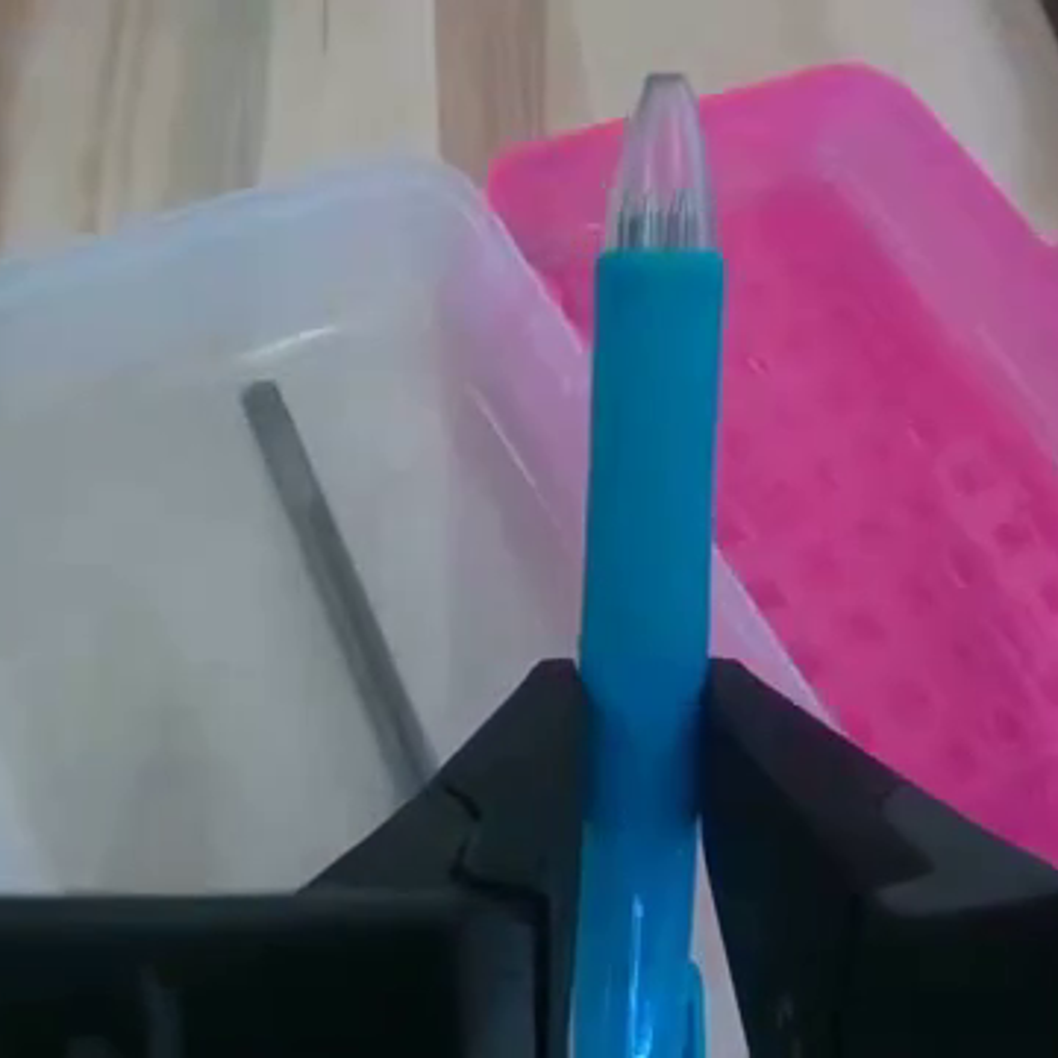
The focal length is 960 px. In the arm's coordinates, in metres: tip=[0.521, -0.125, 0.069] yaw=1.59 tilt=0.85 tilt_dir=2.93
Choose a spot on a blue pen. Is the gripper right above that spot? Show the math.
Blue pen: pixel (662, 268)
Spot straight below the gripper: (629, 699)
Gap right in the picture: about -0.007 m (as if seen from straight overhead; perspective puts the point's pixel right of the landing spot)
Gap up in the picture: about 0.031 m
Picture right, in the arm's axes = (cos(yaw), sin(yaw)) = (cos(1.59), sin(1.59)) = (-0.019, 1.000)
Picture up, in the arm's axes = (-sin(yaw), cos(yaw)) = (-1.000, -0.019)
Move = gap right * picture right + gap up * picture up = -0.007 * (-0.019, 1.000) + 0.031 * (-1.000, -0.019) = (-0.031, -0.008) m
Target = tip + move = (0.521, -0.125) + (-0.031, -0.008) = (0.490, -0.133) m
Distance to move = sqrt((-0.031)^2 + (-0.008)^2) = 0.032 m
Lined up (within 0.02 m)? 0.032 >= 0.02, so no
